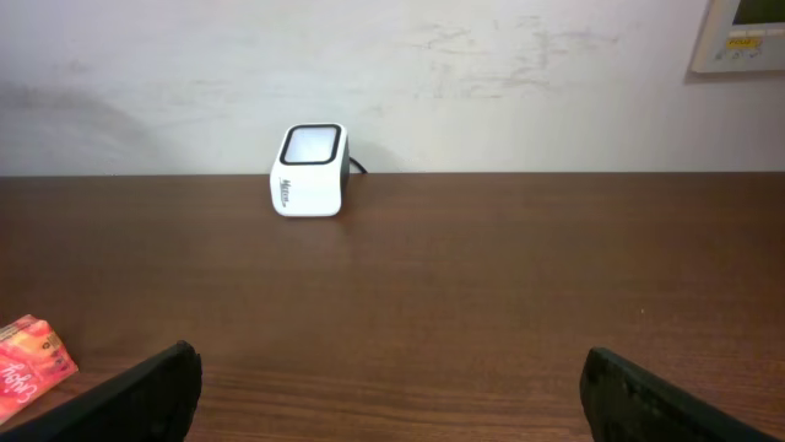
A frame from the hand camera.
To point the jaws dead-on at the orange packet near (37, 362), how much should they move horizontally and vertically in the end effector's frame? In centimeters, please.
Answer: Move 25.4 centimeters to the left and 14.0 centimeters down.
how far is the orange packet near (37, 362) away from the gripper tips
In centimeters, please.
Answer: I estimate 32.2 centimeters.
